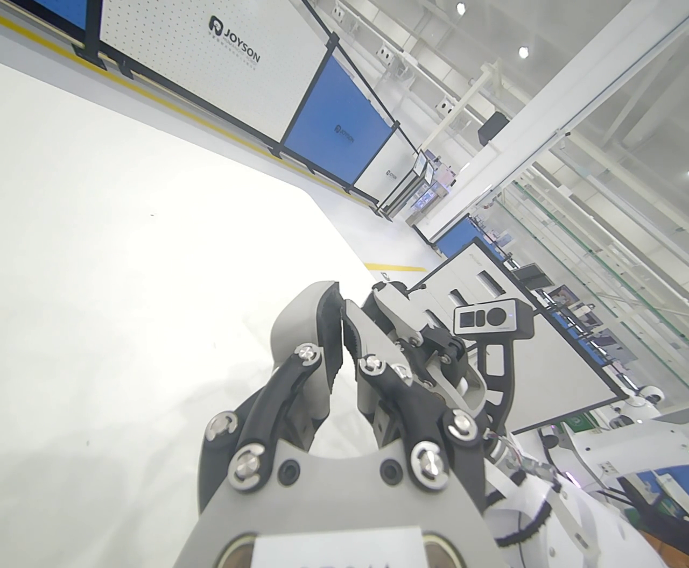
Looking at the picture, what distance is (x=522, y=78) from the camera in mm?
3572

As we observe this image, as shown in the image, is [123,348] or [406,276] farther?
[406,276]

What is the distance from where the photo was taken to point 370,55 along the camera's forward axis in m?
4.14

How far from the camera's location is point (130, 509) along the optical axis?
0.438ft

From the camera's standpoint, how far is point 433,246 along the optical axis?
4.00m

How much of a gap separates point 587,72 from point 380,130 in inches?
82.58

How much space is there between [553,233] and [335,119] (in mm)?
4044

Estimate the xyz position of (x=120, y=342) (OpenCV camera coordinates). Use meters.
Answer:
(-0.167, 0.033, 0.182)

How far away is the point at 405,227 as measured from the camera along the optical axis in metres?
3.86

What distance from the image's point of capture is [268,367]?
0.25 meters

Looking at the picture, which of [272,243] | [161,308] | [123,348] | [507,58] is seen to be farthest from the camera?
[507,58]

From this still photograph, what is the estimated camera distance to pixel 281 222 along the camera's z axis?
46.2cm

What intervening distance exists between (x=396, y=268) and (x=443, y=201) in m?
1.87

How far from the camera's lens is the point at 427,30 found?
4.06 metres

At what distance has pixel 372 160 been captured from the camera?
2.94 meters

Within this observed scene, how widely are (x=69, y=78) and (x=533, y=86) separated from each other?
531.7cm

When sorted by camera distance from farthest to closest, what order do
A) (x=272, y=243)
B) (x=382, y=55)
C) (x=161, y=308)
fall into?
1. (x=382, y=55)
2. (x=272, y=243)
3. (x=161, y=308)

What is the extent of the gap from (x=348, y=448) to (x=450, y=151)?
17.310 ft

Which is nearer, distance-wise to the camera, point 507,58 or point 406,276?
point 406,276

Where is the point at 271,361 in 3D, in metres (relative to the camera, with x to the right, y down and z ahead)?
(-0.073, 0.066, 0.257)

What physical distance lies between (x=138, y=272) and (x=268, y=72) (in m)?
2.33

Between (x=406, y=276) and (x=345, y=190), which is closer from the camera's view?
(x=406, y=276)

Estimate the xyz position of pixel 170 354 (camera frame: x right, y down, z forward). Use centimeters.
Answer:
(-14.1, 4.5, 20.0)
